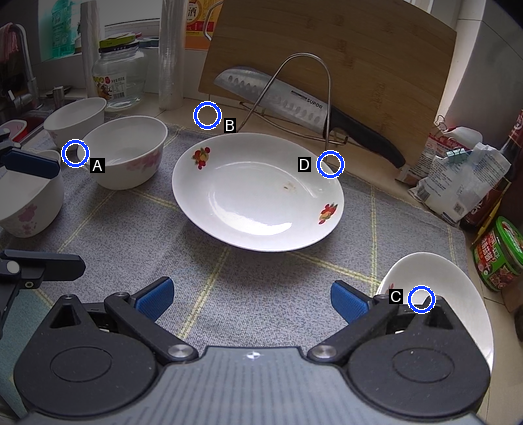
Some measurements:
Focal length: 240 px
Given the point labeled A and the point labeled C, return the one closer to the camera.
point labeled C
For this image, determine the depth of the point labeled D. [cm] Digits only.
31
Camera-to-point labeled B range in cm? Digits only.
39
